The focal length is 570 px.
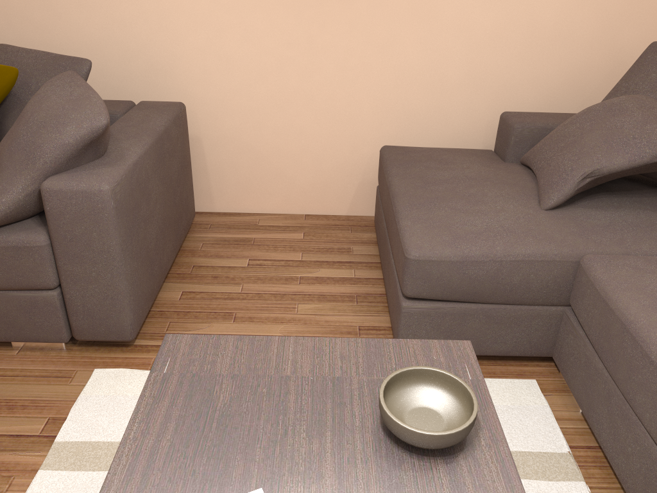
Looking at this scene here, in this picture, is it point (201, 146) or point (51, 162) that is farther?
point (201, 146)

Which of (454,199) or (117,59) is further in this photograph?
(117,59)

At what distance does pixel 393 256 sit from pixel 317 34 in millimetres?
1431

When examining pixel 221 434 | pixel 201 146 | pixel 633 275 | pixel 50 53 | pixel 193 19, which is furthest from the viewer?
pixel 201 146

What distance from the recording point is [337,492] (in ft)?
3.75

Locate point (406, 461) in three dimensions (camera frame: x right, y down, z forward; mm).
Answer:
(167, 459, 1218)

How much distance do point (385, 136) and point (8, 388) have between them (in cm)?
234

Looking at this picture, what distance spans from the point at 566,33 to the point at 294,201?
1840 millimetres

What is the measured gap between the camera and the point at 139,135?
254cm

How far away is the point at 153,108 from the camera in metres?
2.95

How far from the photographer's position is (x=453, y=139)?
11.3 ft

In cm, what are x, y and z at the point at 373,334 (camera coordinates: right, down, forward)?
(20, 39, 255)

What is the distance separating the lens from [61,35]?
10.3ft

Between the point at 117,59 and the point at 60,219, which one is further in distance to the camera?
the point at 117,59

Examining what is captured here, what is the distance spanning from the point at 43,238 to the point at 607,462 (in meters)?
2.17

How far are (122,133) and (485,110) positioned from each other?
6.68 feet

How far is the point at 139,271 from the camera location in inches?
93.5

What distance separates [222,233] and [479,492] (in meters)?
2.48

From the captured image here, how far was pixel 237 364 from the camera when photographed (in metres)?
1.48

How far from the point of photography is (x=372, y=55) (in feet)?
10.5

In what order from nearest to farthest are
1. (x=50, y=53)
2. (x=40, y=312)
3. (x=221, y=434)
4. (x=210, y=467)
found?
(x=210, y=467)
(x=221, y=434)
(x=40, y=312)
(x=50, y=53)

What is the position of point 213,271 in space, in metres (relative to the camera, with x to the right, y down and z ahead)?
(-0.61, 0.13, 3.00)

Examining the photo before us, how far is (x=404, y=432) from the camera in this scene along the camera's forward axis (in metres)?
1.20
